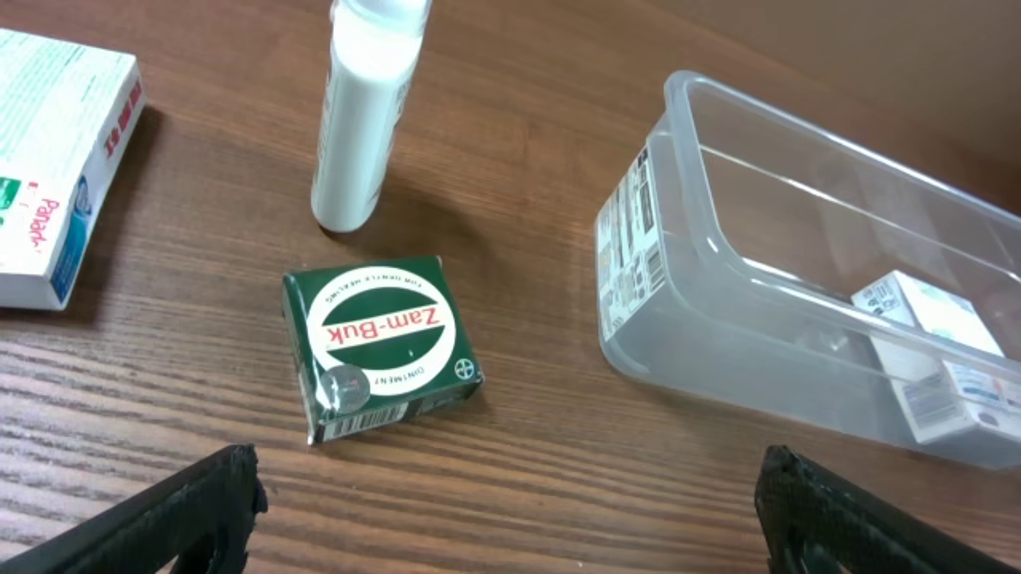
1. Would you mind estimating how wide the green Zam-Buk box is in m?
0.062
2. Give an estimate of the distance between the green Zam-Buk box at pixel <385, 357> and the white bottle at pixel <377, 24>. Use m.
0.116
